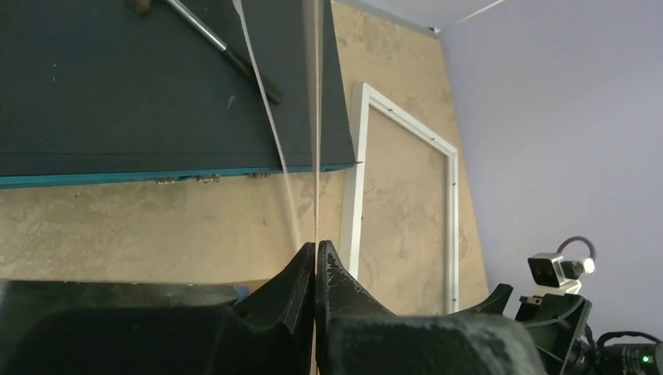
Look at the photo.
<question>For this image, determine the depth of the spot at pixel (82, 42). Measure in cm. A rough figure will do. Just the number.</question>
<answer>26</answer>
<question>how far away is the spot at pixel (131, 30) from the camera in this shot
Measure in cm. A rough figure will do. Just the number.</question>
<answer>29</answer>
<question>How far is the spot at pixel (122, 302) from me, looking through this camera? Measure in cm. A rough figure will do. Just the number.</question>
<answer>29</answer>
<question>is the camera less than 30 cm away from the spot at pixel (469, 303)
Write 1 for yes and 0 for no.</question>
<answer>0</answer>
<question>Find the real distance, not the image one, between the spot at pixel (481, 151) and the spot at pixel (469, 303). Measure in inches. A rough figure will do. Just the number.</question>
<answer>15</answer>
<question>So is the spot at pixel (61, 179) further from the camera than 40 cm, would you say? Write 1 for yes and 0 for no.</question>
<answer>0</answer>
